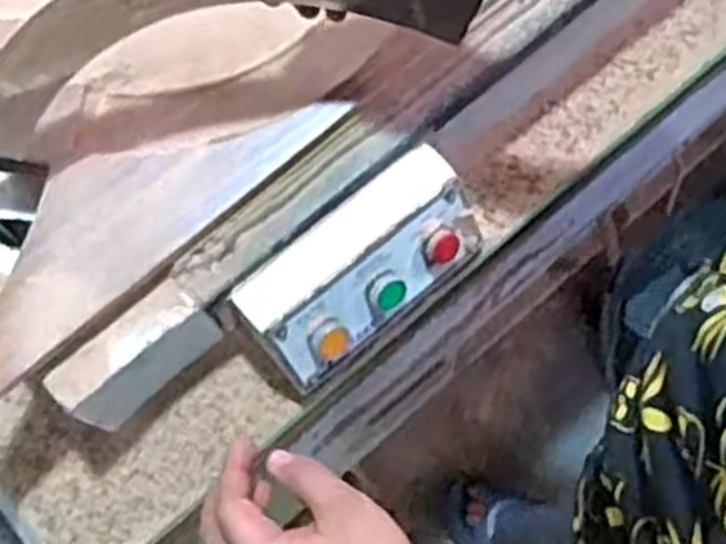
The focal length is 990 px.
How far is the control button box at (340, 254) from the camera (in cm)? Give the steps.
Endpoints: (257, 351), (462, 184)
Real size: about 19.7 cm
Apparent size = sqrt((462 - 257)^2 + (351 - 184)^2) = 264 px
Distance = focal length * real size / apparent size = 990 * 19.7 / 264 = 73.9 cm
